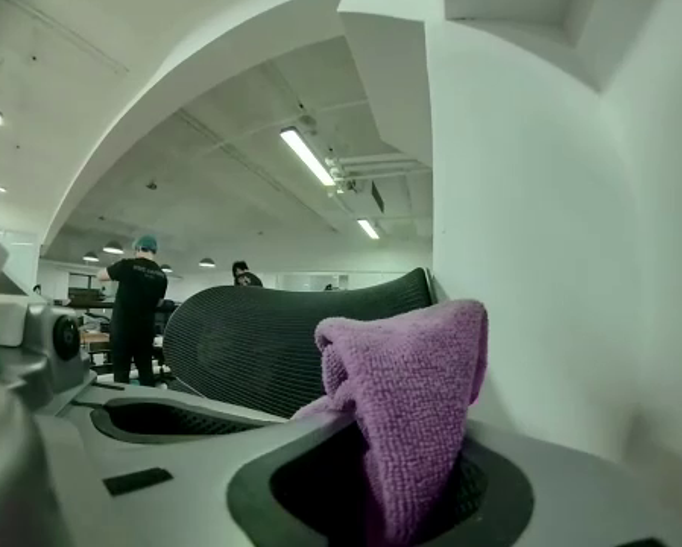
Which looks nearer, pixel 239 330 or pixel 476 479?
pixel 476 479

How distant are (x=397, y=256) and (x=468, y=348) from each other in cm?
518.0

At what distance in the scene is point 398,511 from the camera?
47 mm

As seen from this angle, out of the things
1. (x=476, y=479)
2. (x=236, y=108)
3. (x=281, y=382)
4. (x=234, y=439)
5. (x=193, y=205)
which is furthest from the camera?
(x=193, y=205)

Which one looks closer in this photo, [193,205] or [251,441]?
[251,441]

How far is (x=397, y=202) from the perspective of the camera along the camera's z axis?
4090 mm

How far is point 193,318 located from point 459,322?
336 millimetres

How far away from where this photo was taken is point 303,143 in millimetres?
2441

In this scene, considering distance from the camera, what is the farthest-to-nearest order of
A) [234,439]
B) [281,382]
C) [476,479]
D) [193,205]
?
1. [193,205]
2. [281,382]
3. [234,439]
4. [476,479]

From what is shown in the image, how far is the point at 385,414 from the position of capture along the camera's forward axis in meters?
0.056

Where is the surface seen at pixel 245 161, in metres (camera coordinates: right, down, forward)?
(-1.522, -1.734, 3.438)

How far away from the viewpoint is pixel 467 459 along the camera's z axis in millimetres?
49

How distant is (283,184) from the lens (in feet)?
13.488

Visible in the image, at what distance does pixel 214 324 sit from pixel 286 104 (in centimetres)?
288.1

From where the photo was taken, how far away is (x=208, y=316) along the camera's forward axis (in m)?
0.293

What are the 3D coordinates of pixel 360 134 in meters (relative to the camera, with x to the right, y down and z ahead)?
(0.190, -1.747, 2.696)

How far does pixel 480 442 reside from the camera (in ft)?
0.178

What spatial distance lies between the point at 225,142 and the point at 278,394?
3.730 metres

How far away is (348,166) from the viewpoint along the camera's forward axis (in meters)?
2.779

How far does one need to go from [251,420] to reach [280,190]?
4.579 m

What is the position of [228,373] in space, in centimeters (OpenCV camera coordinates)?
(-13.9, 11.4, 25.4)

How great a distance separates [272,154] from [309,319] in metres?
3.712

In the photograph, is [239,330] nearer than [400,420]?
No
